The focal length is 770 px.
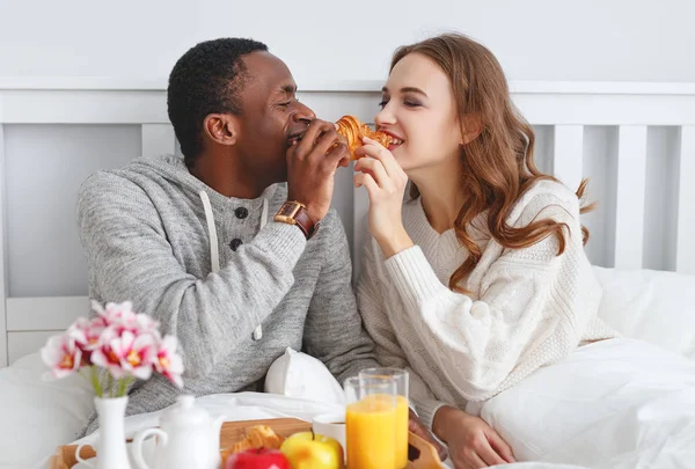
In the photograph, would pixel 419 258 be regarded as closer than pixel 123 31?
Yes

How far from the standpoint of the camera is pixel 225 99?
4.47ft

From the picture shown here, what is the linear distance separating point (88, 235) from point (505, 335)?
723 millimetres

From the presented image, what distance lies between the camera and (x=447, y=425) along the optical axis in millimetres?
1360

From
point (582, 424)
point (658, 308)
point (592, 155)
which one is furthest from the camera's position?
point (592, 155)

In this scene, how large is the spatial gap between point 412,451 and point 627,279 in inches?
32.6

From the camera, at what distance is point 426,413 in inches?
55.6

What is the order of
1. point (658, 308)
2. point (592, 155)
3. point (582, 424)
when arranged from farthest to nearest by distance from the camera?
1. point (592, 155)
2. point (658, 308)
3. point (582, 424)

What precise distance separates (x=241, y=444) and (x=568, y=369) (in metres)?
0.64

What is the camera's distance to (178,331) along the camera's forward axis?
1152 mm

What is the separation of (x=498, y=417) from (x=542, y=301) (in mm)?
215

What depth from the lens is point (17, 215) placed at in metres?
1.67

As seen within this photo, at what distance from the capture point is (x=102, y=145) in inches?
65.8

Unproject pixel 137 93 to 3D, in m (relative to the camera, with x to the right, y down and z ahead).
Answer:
(-0.44, -0.30, 1.61)

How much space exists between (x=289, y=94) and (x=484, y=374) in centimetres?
61

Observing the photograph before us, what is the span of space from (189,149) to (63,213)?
0.42m

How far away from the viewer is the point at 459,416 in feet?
4.43

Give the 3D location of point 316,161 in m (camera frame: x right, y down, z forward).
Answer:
(-0.05, -0.12, 1.27)

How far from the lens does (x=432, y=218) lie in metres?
1.59

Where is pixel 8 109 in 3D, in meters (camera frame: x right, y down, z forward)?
(-0.70, -0.26, 1.60)

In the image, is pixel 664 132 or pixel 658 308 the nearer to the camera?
pixel 658 308

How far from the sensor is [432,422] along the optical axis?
1.40 metres
